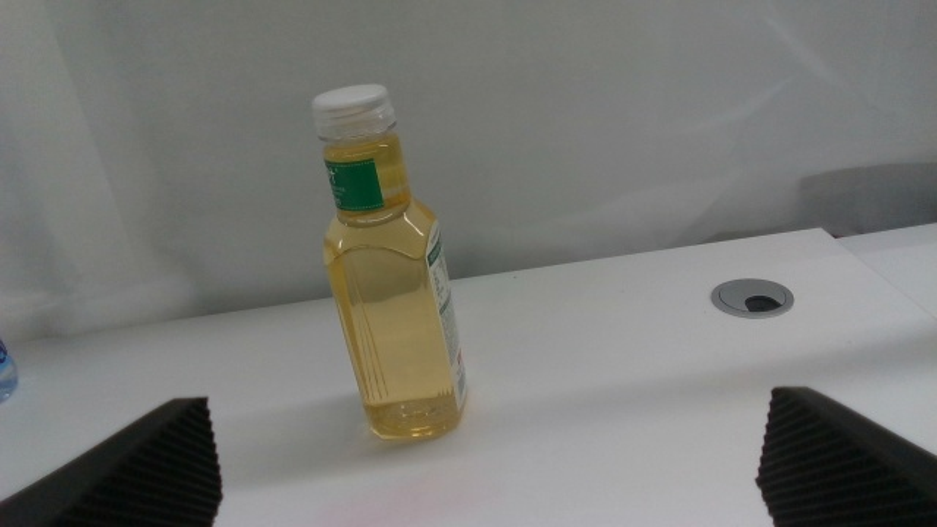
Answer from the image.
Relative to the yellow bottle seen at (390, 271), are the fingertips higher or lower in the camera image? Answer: lower
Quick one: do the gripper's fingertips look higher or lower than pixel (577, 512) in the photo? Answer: higher
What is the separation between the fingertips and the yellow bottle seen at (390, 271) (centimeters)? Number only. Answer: 22.4
